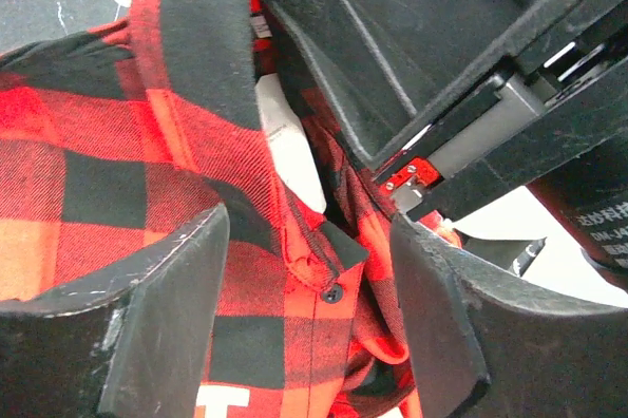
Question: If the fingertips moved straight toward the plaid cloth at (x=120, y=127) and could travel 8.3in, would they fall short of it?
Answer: Nope

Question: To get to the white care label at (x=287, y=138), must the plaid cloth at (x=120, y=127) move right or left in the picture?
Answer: Right

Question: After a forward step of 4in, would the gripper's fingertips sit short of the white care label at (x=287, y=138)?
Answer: Nope

